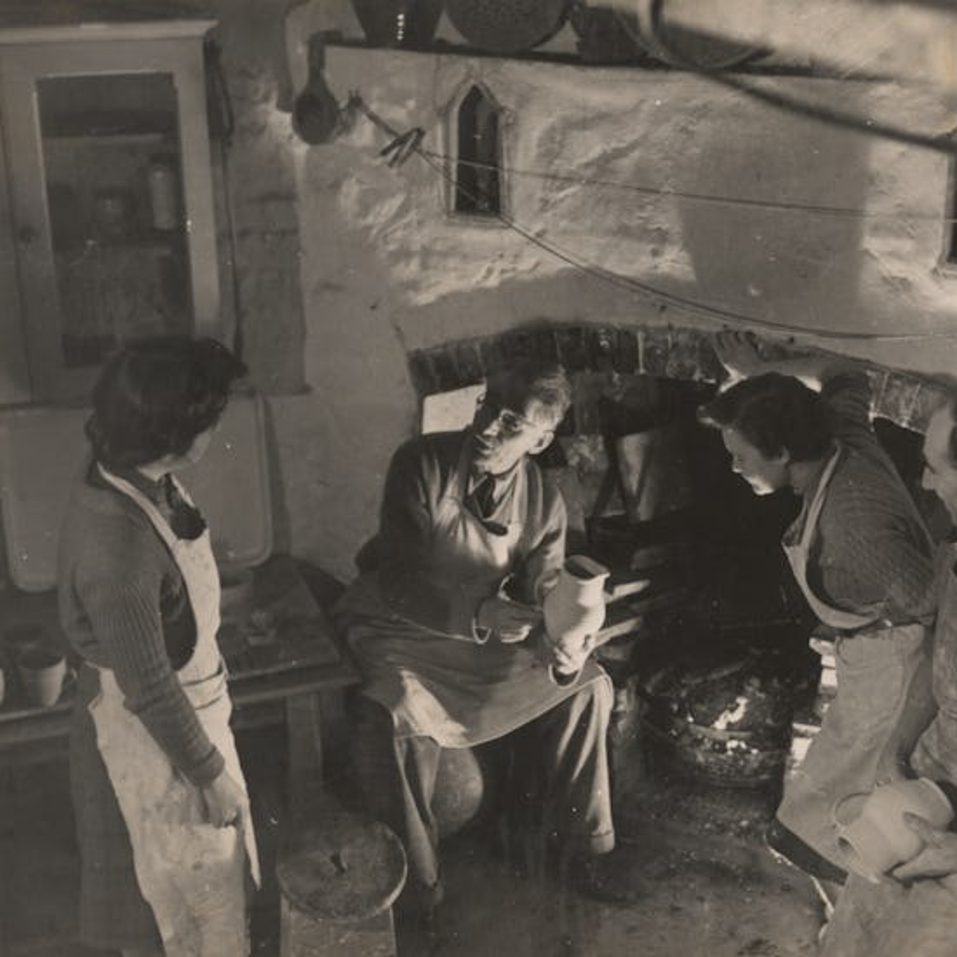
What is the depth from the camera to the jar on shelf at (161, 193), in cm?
253.5
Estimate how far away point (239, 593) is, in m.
2.77
